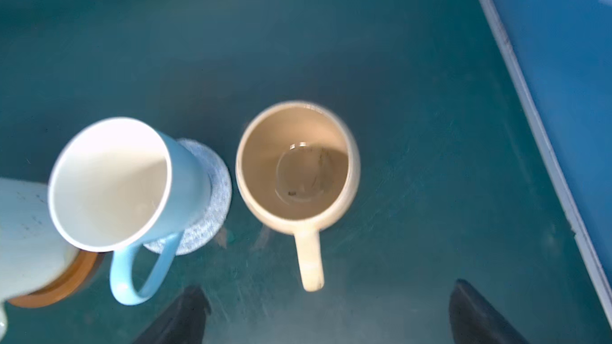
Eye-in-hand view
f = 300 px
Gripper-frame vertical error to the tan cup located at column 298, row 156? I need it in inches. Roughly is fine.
Move the gripper 3 inches down.
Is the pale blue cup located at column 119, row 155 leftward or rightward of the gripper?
The pale blue cup located at column 119, row 155? left.
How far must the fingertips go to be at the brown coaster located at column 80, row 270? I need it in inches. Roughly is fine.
approx 12 inches
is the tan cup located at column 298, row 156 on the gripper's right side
No
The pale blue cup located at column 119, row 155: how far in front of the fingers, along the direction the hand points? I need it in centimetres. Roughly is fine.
About 15 centimetres along the axis.
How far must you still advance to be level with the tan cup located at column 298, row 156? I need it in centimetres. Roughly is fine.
20 centimetres in the pointing direction.
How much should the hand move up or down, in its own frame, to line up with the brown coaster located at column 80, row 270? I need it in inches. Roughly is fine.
It's 6 inches down.
